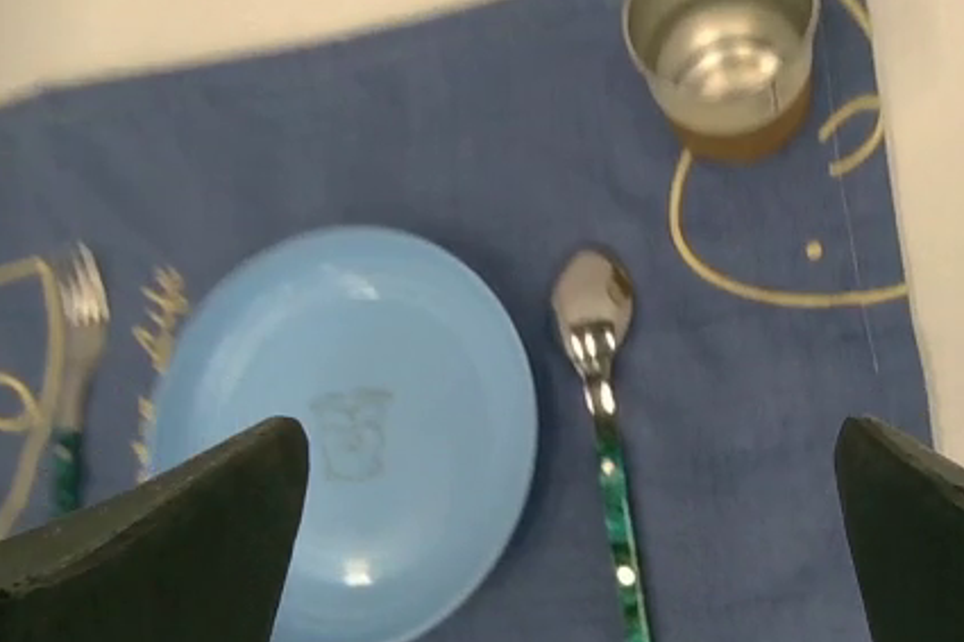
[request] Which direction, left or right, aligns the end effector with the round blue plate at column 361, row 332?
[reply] left
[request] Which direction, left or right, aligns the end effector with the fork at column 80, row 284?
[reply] left
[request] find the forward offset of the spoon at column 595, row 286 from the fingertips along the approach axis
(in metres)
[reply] 0.199 m
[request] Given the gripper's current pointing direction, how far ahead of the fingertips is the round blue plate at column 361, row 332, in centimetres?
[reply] 19.8 cm
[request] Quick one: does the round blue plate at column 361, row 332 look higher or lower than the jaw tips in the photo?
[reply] higher
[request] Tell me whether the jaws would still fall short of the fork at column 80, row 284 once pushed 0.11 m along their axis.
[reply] yes
